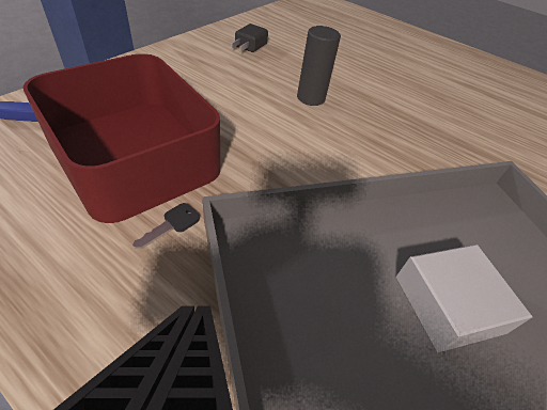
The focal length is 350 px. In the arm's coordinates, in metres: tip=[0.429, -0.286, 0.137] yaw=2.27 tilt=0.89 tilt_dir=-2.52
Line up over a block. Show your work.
Block: pixel (460, 297)
Where the gripper would land, going straight down: (207, 404)
Error right in the image ≈ 0.140 m
Error up in the image ≈ 0.050 m
Image right, in the arm's axes = (cos(yaw), sin(yaw)) = (cos(2.27), sin(2.27)) = (-0.644, 0.765)
Image up, in the arm's axes = (-sin(yaw), cos(yaw)) = (-0.765, -0.644)
Move = error right × image right + error up × image up = 0.140 × (-0.644, 0.765) + 0.050 × (-0.765, -0.644) = (-0.128, 0.075) m
New position = tip + move = (0.429, -0.286) + (-0.128, 0.075) = (0.301, -0.211) m
Length of the move = √((-0.128)² + 0.075²) = 0.148 m
Already lined up (within 0.02 m)? 0.148 ≥ 0.02, so no
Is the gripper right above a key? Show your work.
Key: pixel (171, 222)
Where the gripper would land, going straight down: (207, 404)
Error right in the image ≈ -0.039 m
Error up in the image ≈ 0.114 m
Image right, in the arm's axes = (cos(yaw), sin(yaw)) = (cos(2.27), sin(2.27)) = (-0.644, 0.765)
Image up, in the arm's axes = (-sin(yaw), cos(yaw)) = (-0.765, -0.644)
Move = error right × image right + error up × image up = -0.039 × (-0.644, 0.765) + 0.114 × (-0.765, -0.644) = (-0.062, -0.103) m
New position = tip + move = (0.429, -0.286) + (-0.062, -0.103) = (0.367, -0.389) m
Length of the move = √((-0.062)² + (-0.103)²) = 0.120 m
Lined up (within 0.02 m)? 0.120 ≥ 0.02, so no
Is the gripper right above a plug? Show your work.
Plug: pixel (17, 111)
Where the gripper would land, going straight down: (207, 404)
Error right in the image ≈ -0.189 m
Error up in the image ≈ 0.220 m
Image right, in the arm's axes = (cos(yaw), sin(yaw)) = (cos(2.27), sin(2.27)) = (-0.644, 0.765)
Image up, in the arm's axes = (-sin(yaw), cos(yaw)) = (-0.765, -0.644)
Move = error right × image right + error up × image up = -0.189 × (-0.644, 0.765) + 0.220 × (-0.765, -0.644) = (-0.047, -0.286) m
New position = tip + move = (0.429, -0.286) + (-0.047, -0.286) = (0.382, -0.572) m
Length of the move = √((-0.047)² + (-0.286)²) = 0.290 m
Lined up (within 0.02 m)? 0.290 ≥ 0.02, so no
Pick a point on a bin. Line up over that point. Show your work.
Bin: pixel (123, 125)
Where the gripper would land, going straight down: (207, 404)
Error right in the image ≈ -0.101 m
Error up in the image ≈ 0.222 m
Image right, in the arm's axes = (cos(yaw), sin(yaw)) = (cos(2.27), sin(2.27)) = (-0.644, 0.765)
Image up, in the arm's axes = (-sin(yaw), cos(yaw)) = (-0.765, -0.644)
Move = error right × image right + error up × image up = -0.101 × (-0.644, 0.765) + 0.222 × (-0.765, -0.644) = (-0.105, -0.220) m
New position = tip + move = (0.429, -0.286) + (-0.105, -0.220) = (0.324, -0.506) m
Length of the move = √((-0.105)² + (-0.220)²) = 0.244 m
Already lined up (within 0.02 m)? 0.244 ≥ 0.02, so no
